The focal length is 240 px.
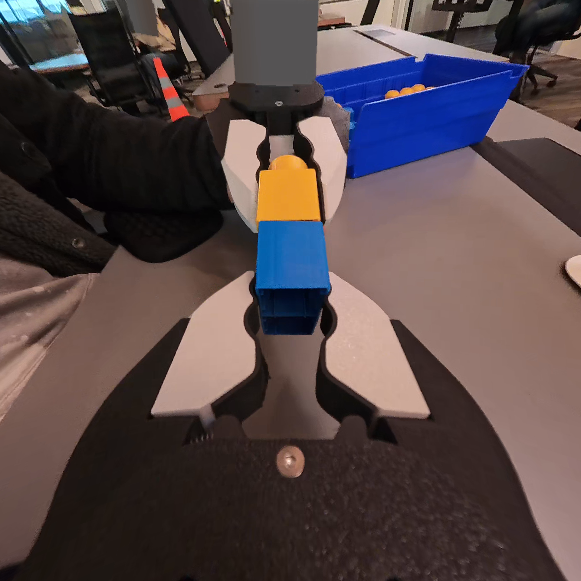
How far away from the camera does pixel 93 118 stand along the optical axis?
29.8cm

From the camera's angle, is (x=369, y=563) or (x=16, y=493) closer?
(x=369, y=563)

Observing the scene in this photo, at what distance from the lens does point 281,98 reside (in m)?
0.180

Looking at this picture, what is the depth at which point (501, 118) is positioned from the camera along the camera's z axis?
50.5 cm

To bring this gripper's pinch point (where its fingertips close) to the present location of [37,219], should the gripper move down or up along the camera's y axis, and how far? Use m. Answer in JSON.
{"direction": "up", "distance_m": 0.063}

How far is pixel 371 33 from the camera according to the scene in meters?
1.076

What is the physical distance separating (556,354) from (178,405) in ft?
0.889

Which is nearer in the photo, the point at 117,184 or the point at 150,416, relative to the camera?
the point at 150,416

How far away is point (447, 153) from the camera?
42.3 cm

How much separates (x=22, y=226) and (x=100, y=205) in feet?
0.383

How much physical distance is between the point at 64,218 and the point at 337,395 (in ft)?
1.108

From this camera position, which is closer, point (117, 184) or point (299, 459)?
point (299, 459)

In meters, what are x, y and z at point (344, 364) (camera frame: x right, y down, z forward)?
(0.017, 0.023, 0.075)

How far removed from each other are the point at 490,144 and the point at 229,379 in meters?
0.591

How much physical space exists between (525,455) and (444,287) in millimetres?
138

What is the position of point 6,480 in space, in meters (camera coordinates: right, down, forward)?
(-0.195, 0.130, 0.167)

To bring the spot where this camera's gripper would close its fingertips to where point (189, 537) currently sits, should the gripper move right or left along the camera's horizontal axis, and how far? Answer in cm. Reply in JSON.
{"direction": "left", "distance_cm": 1.7}

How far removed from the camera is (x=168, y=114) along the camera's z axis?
10.210 feet

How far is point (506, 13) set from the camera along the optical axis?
437.1 centimetres

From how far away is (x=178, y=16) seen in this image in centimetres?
72.0

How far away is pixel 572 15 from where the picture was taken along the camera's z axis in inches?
86.46

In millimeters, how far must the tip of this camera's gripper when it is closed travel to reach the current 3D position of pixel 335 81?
506

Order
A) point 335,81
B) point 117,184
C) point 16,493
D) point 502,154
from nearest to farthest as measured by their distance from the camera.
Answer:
point 16,493, point 117,184, point 502,154, point 335,81

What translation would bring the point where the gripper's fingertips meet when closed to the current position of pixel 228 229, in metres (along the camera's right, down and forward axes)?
(-0.086, -0.076, 0.193)

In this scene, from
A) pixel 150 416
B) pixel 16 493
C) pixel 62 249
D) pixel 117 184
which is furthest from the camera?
pixel 117 184

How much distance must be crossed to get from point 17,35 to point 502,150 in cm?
654.2

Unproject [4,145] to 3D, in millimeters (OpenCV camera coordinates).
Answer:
(-280, -142, 239)
